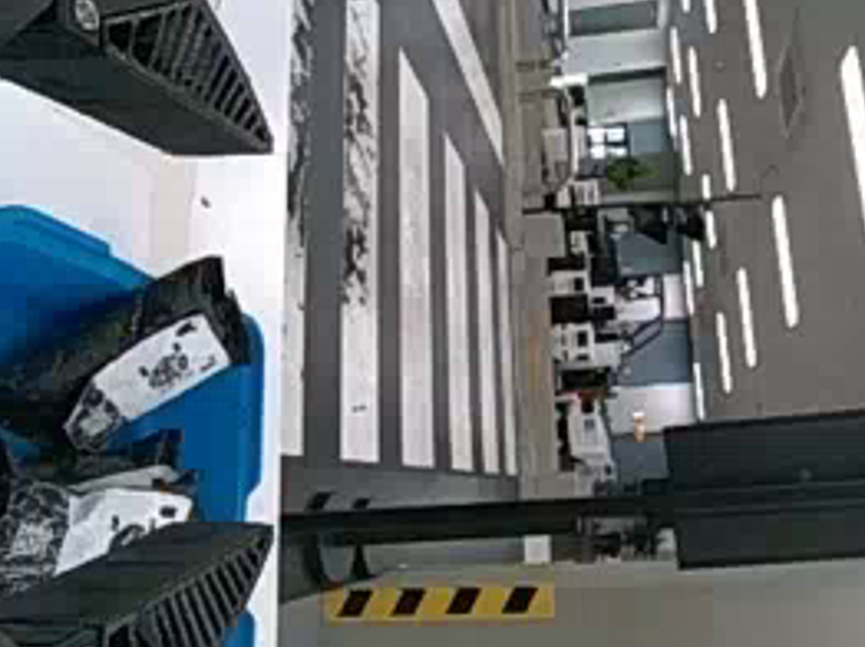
Input: Determine the physical width of the black packet near 44,397.
Output: Maybe 6 centimetres.
